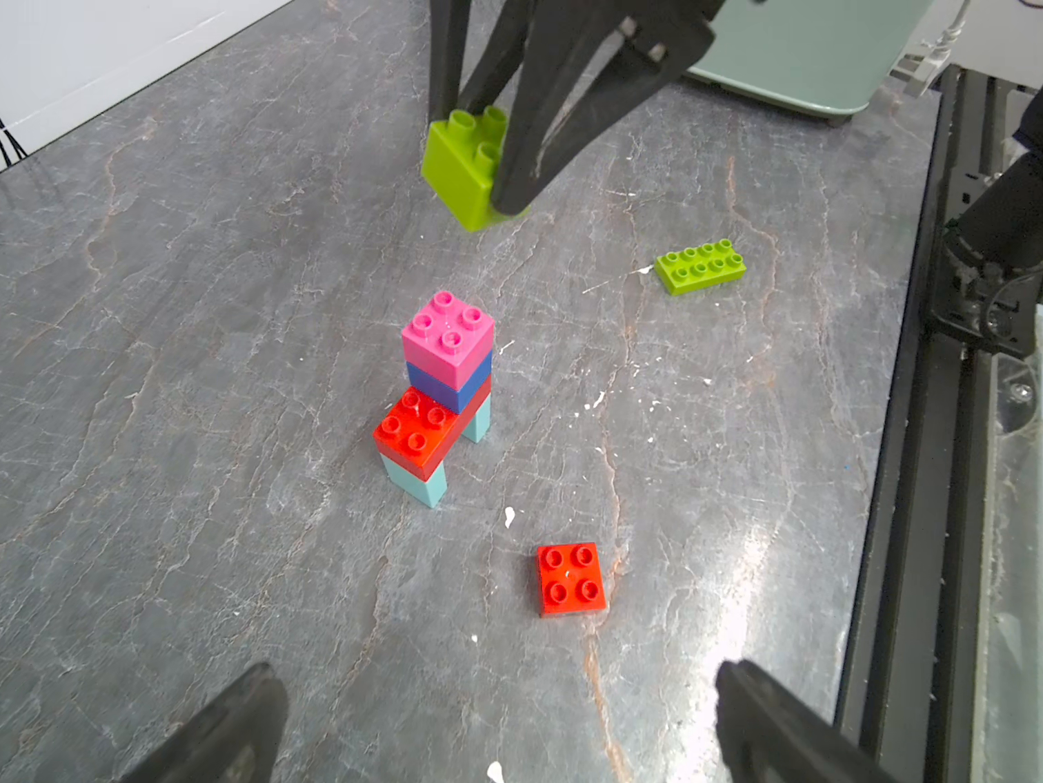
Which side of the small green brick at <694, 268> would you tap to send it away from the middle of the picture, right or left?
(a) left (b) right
(a) left
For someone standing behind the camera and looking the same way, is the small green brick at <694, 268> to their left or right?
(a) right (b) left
(a) right
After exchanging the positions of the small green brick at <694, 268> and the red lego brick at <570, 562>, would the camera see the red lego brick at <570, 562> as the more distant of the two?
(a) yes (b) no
(a) yes
